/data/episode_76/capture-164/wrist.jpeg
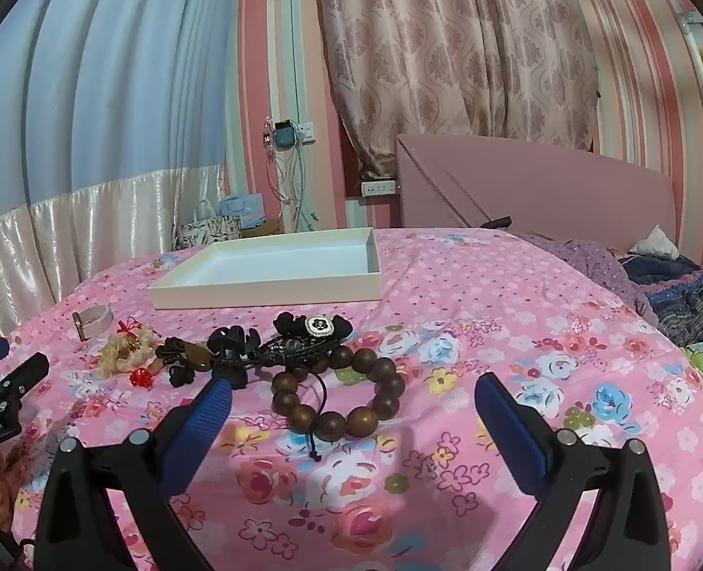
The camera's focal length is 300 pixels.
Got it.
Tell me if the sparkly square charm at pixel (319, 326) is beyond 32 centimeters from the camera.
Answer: no
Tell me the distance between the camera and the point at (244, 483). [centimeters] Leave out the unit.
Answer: 13.2
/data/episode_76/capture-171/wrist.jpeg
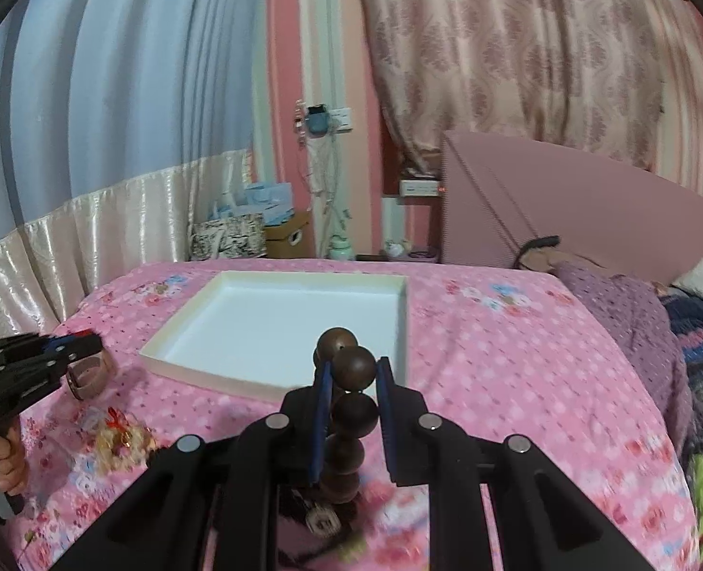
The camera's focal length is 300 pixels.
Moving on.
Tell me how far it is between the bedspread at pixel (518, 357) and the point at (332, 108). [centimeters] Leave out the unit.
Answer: 106.9
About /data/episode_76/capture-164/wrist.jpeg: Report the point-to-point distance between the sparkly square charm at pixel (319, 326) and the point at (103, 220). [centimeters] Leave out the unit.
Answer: 75.6
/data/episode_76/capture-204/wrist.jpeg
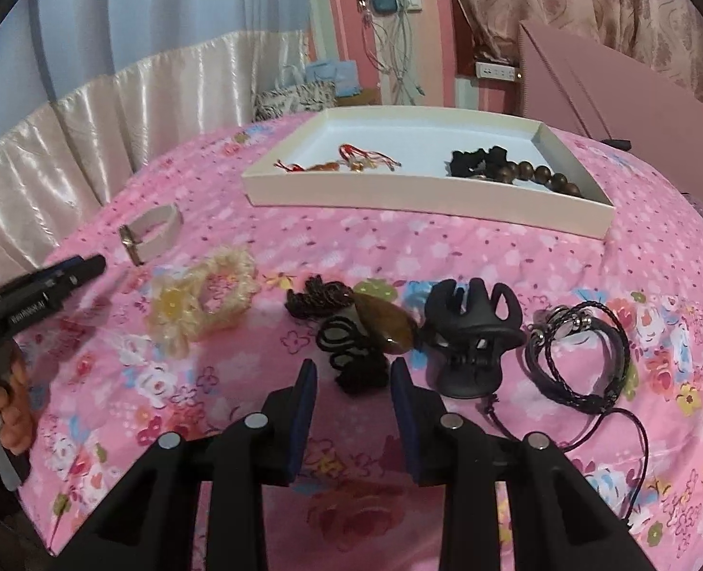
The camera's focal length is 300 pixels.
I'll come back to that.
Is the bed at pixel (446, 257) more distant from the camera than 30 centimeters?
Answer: no
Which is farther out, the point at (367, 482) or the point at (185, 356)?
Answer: point at (185, 356)
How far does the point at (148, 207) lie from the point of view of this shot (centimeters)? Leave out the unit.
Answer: 30.0
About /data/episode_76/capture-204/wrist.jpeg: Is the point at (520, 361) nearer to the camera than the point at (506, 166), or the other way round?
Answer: point at (520, 361)
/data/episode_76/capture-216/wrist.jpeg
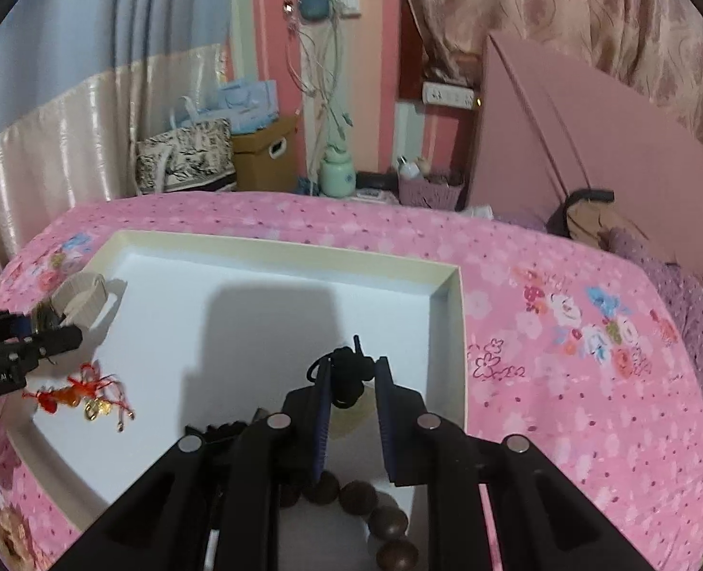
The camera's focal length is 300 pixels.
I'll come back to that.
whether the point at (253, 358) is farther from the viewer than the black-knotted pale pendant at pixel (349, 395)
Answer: yes
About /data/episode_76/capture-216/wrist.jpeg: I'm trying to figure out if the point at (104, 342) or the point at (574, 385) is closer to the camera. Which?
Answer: point at (574, 385)
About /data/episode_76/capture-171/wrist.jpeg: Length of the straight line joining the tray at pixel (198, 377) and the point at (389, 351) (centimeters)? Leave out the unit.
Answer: 22.6
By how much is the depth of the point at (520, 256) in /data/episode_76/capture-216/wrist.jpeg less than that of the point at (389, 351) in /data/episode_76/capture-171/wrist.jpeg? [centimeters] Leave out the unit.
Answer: 10.5
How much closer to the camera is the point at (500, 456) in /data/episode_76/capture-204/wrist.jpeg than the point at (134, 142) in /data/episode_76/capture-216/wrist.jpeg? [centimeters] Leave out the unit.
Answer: 42.3
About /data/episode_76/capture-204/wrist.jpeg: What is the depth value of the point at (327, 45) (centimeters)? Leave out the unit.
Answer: 86.4
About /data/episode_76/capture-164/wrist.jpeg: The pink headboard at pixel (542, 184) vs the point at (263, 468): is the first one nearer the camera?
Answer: no
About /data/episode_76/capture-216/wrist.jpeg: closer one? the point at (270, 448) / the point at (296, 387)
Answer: point at (270, 448)
